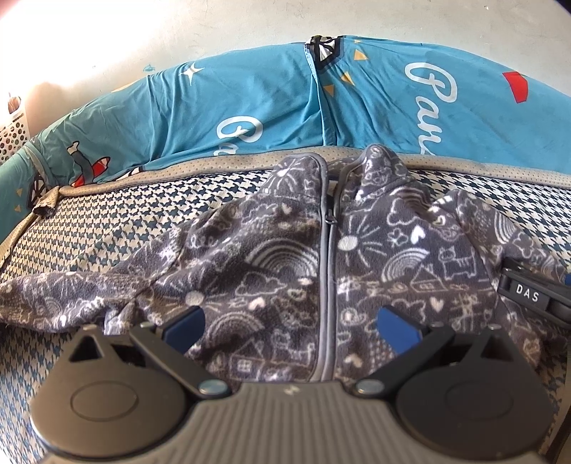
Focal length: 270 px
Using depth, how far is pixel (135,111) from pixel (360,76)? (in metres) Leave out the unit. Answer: 0.384
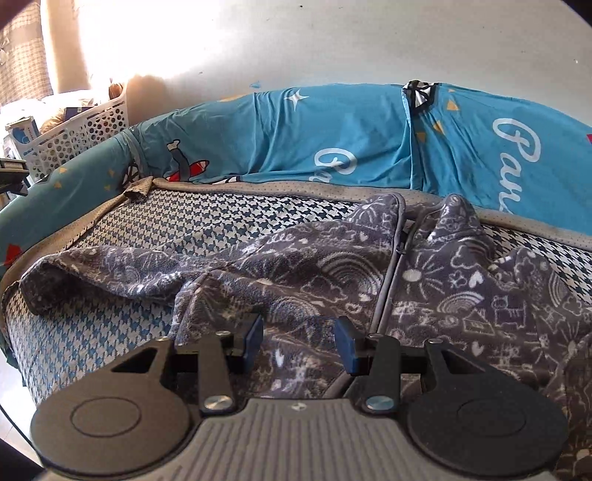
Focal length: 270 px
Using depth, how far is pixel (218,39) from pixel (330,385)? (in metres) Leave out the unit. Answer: 0.689
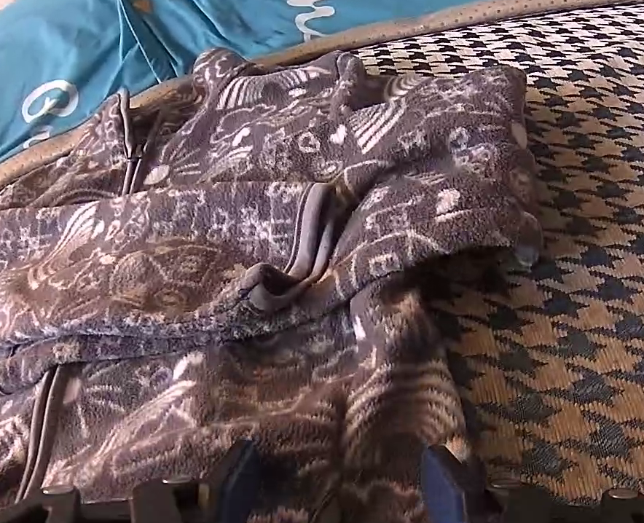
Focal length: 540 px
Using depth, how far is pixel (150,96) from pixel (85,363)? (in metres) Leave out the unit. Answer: 0.327
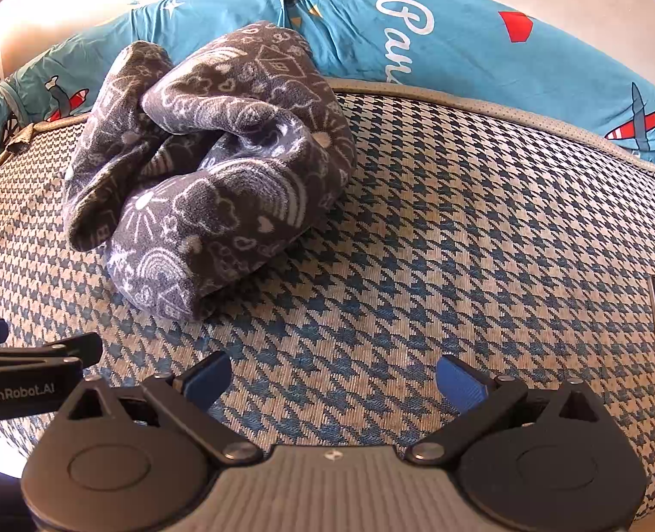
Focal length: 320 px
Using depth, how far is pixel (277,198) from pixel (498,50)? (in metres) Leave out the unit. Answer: 0.425
